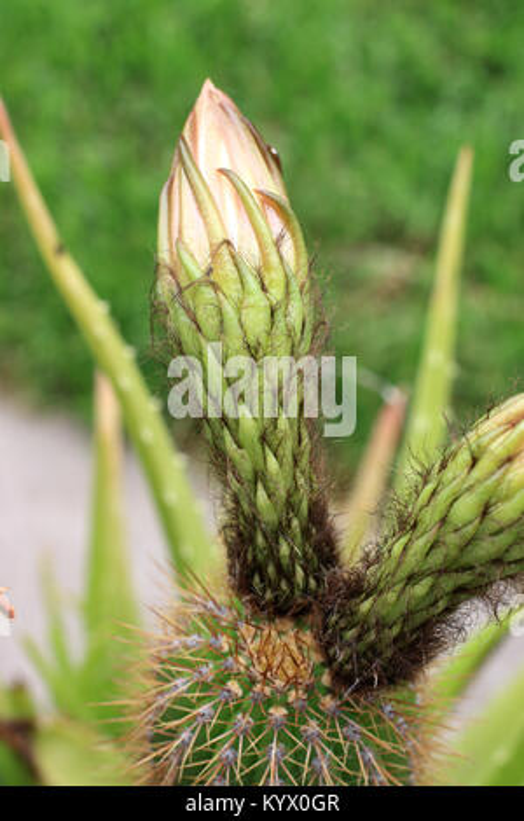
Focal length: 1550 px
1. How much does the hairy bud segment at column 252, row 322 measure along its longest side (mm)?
approx. 133 mm
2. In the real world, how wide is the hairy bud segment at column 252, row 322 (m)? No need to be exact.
approx. 0.03 m
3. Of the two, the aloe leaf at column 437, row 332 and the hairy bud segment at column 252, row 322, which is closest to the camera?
the hairy bud segment
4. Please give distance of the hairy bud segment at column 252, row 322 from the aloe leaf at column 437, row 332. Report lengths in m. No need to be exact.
approx. 0.26 m
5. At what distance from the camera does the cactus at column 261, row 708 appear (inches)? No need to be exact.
approx. 17 in
